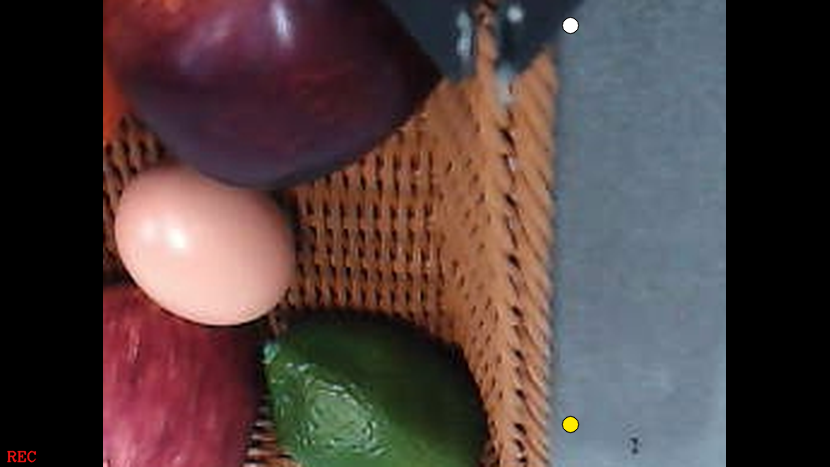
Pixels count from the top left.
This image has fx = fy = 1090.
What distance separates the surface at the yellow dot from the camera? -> 44.7cm.
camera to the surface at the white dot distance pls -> 27.6cm.
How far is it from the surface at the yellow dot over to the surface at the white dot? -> 21.7cm.
